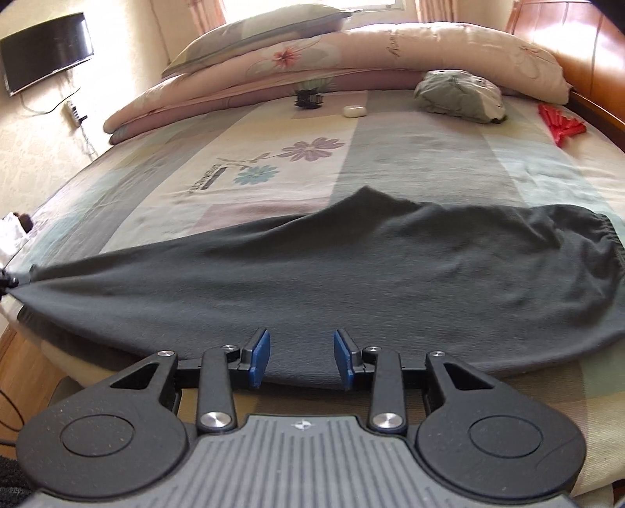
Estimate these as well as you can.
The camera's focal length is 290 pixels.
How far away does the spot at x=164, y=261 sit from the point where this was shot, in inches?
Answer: 11.6 in
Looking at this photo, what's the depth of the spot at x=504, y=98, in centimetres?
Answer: 57.8 cm
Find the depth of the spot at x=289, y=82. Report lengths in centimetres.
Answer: 78.4 cm
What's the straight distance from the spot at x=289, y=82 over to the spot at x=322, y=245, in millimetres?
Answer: 770 mm
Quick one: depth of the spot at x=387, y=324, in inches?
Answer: 7.8 in
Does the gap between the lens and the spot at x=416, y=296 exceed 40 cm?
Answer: nope
